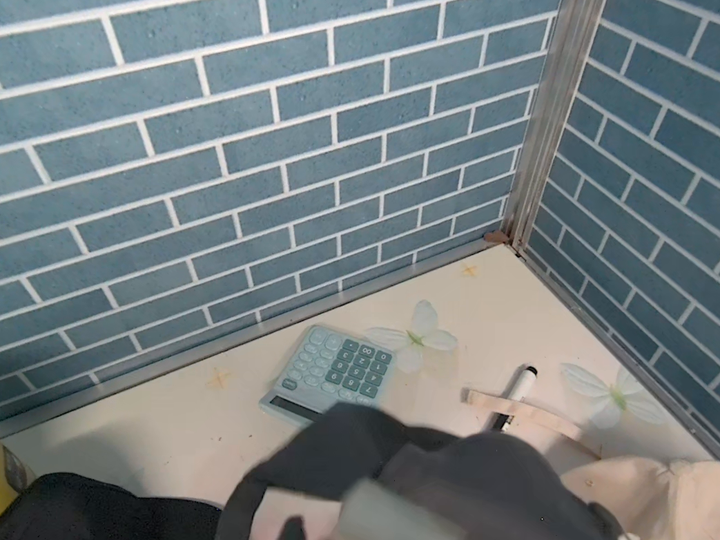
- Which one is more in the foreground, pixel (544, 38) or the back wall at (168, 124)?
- the back wall at (168, 124)
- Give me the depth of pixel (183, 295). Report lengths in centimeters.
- roughly 56.9 centimeters
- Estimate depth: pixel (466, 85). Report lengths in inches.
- roughly 22.0 inches
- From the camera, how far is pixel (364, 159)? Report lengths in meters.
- roughly 0.563 meters
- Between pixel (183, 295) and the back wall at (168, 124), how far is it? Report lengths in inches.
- roughly 8.4 inches
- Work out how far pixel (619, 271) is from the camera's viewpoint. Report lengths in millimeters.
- roughly 664 millimeters
